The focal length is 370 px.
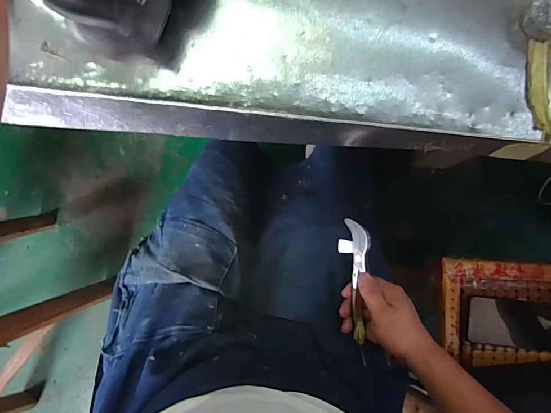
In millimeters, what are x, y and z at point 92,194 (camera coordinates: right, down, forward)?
(-537, -34, 1099)

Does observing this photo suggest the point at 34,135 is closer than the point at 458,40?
No

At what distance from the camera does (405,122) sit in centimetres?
39.0

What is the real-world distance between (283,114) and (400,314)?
27.7 centimetres

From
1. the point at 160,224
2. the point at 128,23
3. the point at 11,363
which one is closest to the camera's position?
the point at 128,23

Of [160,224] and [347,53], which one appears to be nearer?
[347,53]

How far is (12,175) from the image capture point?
109.5 cm

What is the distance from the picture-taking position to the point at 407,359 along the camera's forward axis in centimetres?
44.3

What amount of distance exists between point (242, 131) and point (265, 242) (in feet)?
0.797

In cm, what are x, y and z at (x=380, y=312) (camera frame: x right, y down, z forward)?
(12.9, 13.0, 45.8)

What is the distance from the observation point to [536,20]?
37.9cm

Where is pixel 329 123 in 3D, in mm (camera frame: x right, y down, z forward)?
(57, -88, 396)

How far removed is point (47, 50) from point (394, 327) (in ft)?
1.651

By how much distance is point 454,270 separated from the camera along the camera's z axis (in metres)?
0.625

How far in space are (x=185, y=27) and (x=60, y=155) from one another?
883 mm

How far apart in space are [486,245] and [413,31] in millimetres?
922

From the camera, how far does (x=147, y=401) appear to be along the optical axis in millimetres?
446

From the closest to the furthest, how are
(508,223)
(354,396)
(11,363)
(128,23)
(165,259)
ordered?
(128,23), (354,396), (165,259), (11,363), (508,223)

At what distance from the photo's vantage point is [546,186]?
90.4 cm

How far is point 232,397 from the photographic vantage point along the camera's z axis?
37.3 centimetres

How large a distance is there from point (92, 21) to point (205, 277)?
1.109ft

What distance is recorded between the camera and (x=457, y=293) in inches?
24.42

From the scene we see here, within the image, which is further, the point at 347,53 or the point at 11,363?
the point at 11,363
